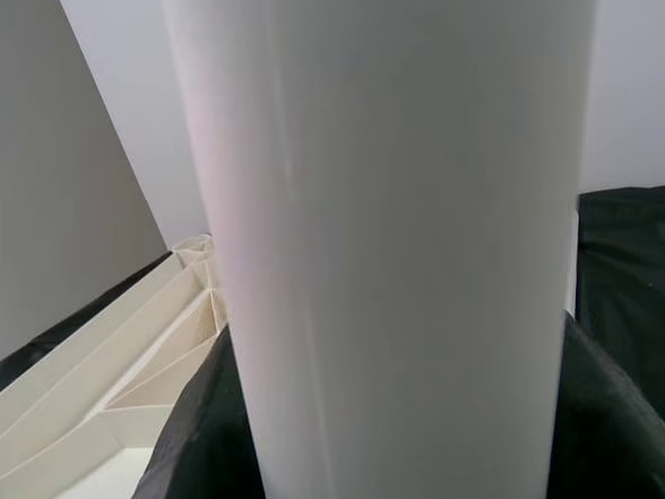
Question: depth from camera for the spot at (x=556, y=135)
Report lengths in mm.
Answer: 51 millimeters

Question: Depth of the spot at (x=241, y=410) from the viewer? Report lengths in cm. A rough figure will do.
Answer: 6 centimeters

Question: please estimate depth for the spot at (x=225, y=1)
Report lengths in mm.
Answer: 46 millimeters

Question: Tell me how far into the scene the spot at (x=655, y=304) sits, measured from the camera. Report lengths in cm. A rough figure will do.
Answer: 35 centimeters

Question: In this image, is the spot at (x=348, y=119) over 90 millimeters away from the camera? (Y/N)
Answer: N

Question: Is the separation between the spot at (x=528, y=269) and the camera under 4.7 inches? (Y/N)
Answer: Y

